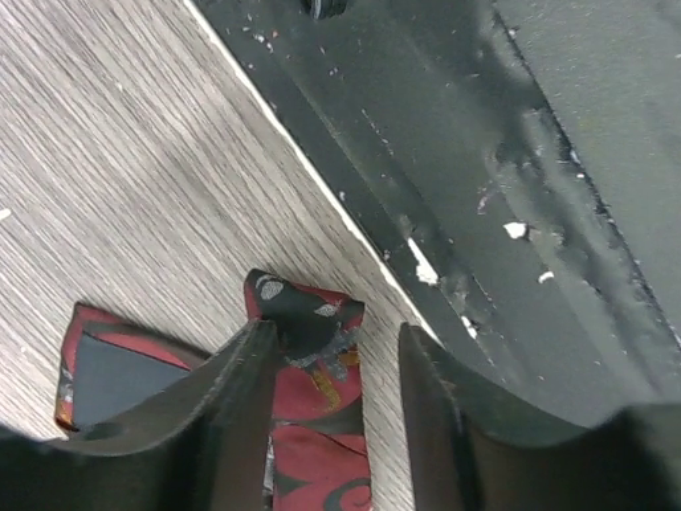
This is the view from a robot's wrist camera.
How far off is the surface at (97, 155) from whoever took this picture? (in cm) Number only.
15.6
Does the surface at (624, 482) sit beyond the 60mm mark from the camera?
No
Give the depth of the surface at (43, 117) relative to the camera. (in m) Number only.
0.154
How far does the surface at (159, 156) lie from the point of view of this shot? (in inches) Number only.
6.0
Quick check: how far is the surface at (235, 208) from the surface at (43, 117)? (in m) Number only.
0.062
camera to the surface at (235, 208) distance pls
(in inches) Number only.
6.1
